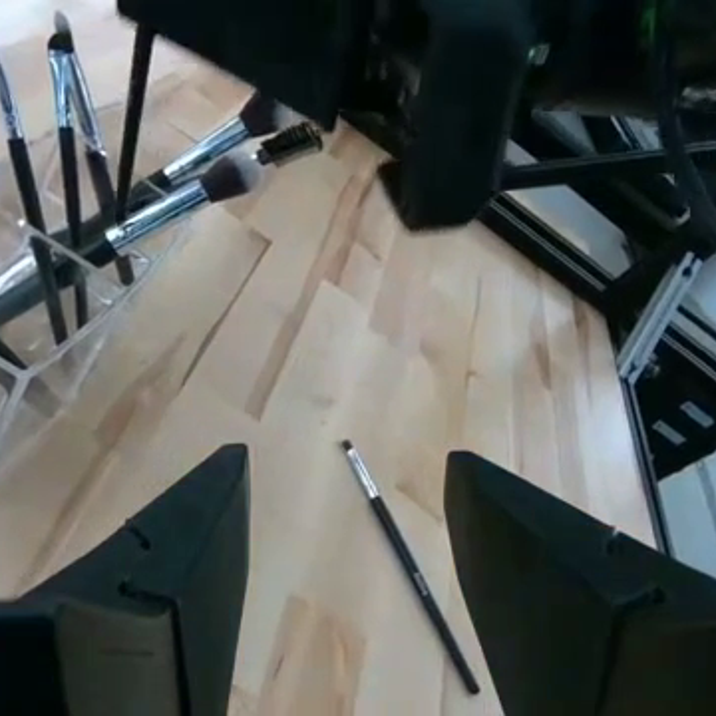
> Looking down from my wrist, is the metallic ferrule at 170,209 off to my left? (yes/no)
Yes.
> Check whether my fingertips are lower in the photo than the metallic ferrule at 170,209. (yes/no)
Yes.
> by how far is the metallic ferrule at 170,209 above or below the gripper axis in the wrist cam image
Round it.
Up 2 cm.
